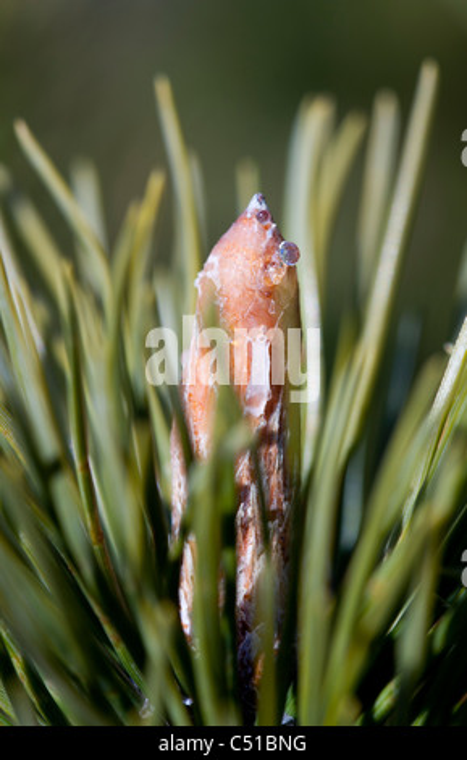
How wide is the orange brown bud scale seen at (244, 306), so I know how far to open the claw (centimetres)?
To grasp the orange brown bud scale seen at (244, 306), the gripper must open about 0.5 centimetres.
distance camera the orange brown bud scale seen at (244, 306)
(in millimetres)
From the viewpoint of this photo, the orange brown bud scale seen at (244, 306) is 61 millimetres away.
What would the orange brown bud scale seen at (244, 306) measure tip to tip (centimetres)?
Physically, the orange brown bud scale seen at (244, 306) is about 2.4 centimetres in length.
